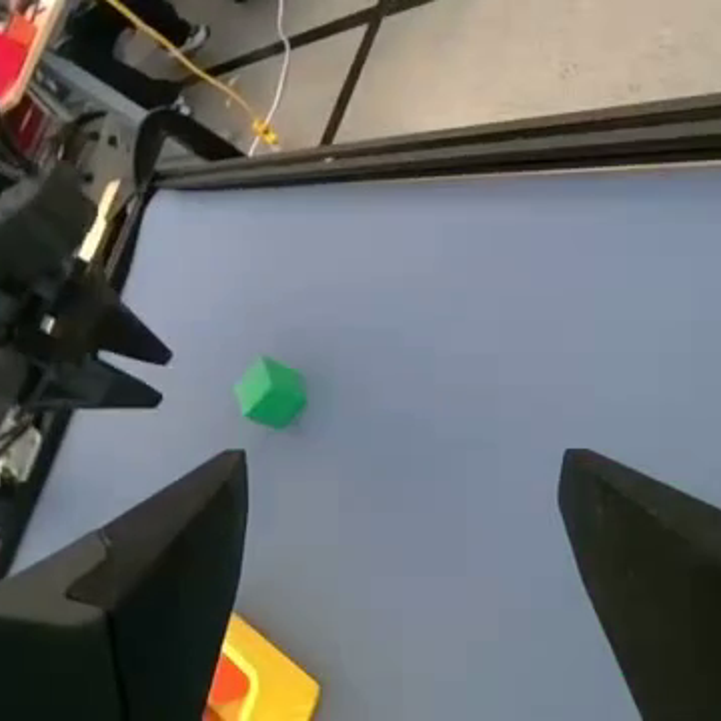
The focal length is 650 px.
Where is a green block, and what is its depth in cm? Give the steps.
Position in the image: (269, 389)
Edge pixels: (245, 376), (297, 413)
Apparent span = √((297 - 245)² + (413 - 376)²) = 64 px
Real span ≈ 4.1 cm
Distance = focal length · real span / apparent span = 650 · 4.1 / 64 = 41.6 cm
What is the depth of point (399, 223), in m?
0.405
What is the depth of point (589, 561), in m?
0.095
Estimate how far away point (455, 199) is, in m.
0.378
